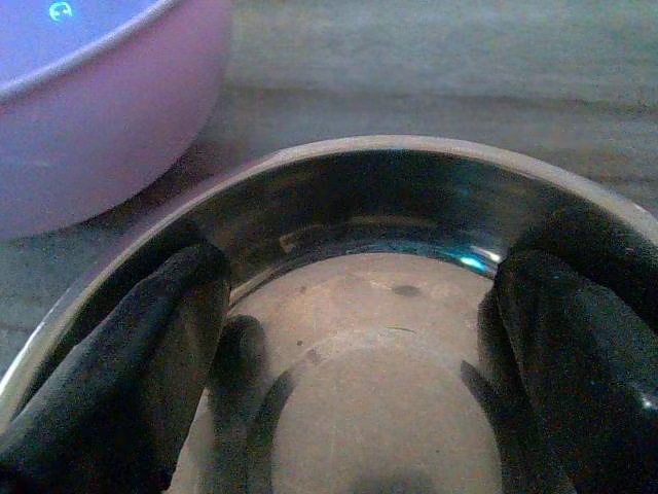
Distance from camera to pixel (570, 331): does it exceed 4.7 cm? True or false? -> true
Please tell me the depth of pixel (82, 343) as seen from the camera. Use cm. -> about 6.2 cm
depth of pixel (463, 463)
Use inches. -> about 3.4 in
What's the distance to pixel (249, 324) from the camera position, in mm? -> about 105 mm
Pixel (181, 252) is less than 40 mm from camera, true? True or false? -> false
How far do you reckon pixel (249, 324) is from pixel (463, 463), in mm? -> about 57 mm
